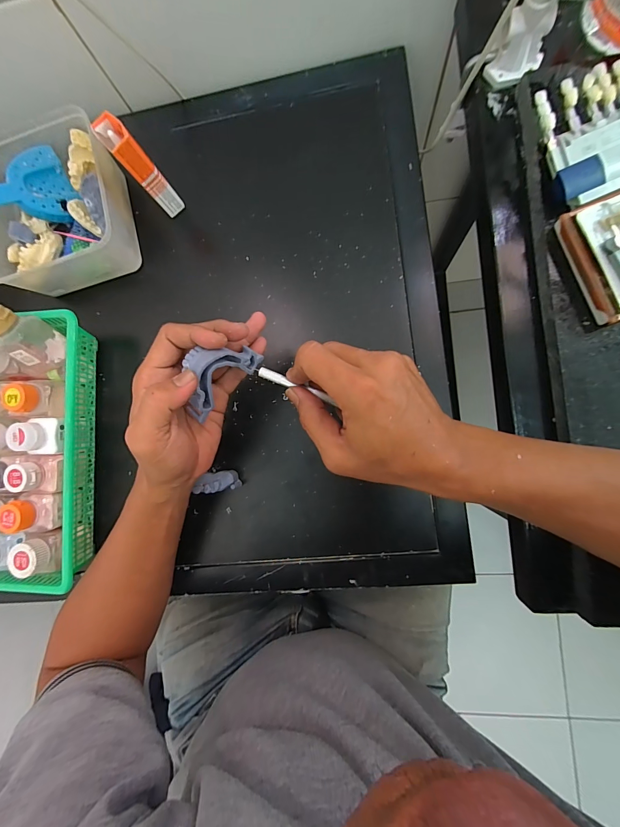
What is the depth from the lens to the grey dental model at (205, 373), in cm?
27.6
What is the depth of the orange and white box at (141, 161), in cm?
35.5
